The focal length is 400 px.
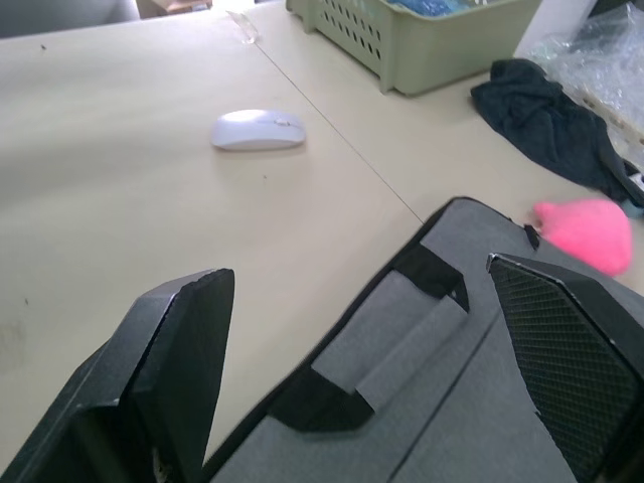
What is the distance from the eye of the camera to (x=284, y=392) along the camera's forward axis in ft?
0.82

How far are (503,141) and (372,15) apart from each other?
0.25m

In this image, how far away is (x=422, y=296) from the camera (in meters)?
0.30

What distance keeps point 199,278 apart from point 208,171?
1.238ft

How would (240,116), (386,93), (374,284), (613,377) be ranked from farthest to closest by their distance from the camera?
(386,93) > (240,116) > (374,284) > (613,377)

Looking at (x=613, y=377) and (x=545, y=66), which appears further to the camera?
(x=545, y=66)

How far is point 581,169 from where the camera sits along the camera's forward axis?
488 millimetres

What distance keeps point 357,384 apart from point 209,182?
0.27 metres

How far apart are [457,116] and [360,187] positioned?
0.22 m

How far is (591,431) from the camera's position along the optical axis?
6.6 centimetres

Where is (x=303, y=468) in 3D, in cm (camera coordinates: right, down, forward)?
(-1.0, 13.2, 22.7)

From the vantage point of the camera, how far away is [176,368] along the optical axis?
0.06 metres

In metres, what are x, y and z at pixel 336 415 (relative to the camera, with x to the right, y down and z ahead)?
(0.010, 0.108, 0.242)

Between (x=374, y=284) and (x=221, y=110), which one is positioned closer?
(x=374, y=284)

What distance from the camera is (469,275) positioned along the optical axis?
1.039 feet

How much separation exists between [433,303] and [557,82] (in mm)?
415

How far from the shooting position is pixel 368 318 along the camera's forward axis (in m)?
0.28

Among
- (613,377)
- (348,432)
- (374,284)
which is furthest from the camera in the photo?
(374,284)

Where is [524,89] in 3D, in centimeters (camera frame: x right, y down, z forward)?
(27.6, -20.3, 53.1)

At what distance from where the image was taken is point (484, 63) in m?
0.62

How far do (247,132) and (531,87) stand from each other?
0.38 meters

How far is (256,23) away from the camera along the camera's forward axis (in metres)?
0.67

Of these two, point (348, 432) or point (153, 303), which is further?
point (348, 432)
